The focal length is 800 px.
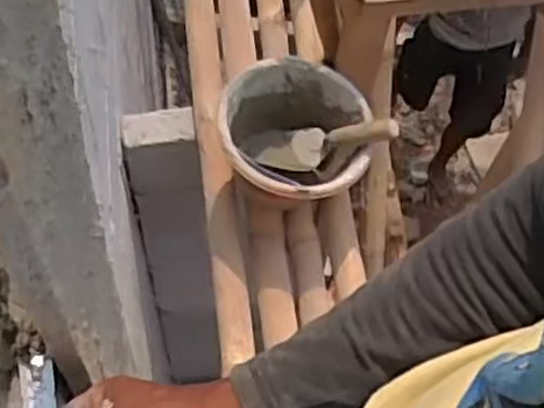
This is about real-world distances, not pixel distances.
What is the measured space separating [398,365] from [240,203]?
3.427ft

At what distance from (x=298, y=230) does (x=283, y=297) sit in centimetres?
12.8

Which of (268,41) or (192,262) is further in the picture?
(192,262)

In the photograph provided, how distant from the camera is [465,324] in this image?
0.419 m

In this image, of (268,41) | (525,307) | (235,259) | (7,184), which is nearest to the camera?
(7,184)

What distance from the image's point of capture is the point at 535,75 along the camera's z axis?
1712mm

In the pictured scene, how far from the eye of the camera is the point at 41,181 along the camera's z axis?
1.356 feet

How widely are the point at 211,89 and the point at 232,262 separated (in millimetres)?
572

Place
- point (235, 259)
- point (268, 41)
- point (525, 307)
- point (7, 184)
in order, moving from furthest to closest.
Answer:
point (268, 41) > point (235, 259) > point (525, 307) > point (7, 184)

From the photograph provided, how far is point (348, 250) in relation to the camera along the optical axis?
1445mm

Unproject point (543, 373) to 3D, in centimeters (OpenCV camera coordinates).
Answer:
(7.4, 4.7, 22.4)

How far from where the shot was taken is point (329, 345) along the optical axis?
0.443m

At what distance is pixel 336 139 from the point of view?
1383mm

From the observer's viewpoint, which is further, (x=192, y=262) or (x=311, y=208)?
(x=192, y=262)

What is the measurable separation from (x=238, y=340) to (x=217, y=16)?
0.775 meters

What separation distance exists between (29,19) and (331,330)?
0.749ft

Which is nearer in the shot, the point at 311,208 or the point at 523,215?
the point at 523,215

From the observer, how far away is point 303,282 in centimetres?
146.9

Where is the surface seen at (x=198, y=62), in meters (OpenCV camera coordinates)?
(-0.173, -0.327, 1.866)

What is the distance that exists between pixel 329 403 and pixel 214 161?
3.543 feet

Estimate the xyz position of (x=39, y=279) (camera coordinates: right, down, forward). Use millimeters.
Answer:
(-121, 39, 404)

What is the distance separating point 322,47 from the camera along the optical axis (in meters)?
1.668

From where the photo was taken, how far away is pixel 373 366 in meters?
0.432
